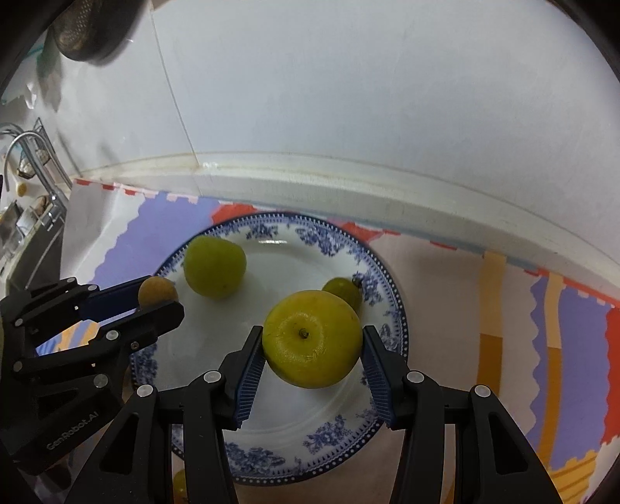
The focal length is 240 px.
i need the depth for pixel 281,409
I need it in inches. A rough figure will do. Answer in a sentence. The depth of pixel 281,409 is 5 inches.
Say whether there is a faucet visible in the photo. Yes, at the left.
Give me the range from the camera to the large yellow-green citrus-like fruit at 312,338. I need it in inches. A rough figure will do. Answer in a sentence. From where the picture was taken, the large yellow-green citrus-like fruit at 312,338 is about 4 inches away.
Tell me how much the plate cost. I can't tell the plate's price from the photo.
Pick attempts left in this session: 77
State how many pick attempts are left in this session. 77 pick attempts
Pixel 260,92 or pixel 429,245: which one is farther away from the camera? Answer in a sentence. Between pixel 260,92 and pixel 429,245, the object deeper in the scene is pixel 429,245.
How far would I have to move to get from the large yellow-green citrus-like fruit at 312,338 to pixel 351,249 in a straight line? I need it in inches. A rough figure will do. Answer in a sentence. Going straight from the large yellow-green citrus-like fruit at 312,338 to pixel 351,249 covers 4 inches.
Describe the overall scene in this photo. Black robotic gripper jaws are positioned around a round yellow-green fruit above a white plate with a blue floral rim. Other round green and brownish items are nearby, and the plate rests on a colorful patterned covering. A pale wall runs behind it, with a metal faucet and sink at the left edge.
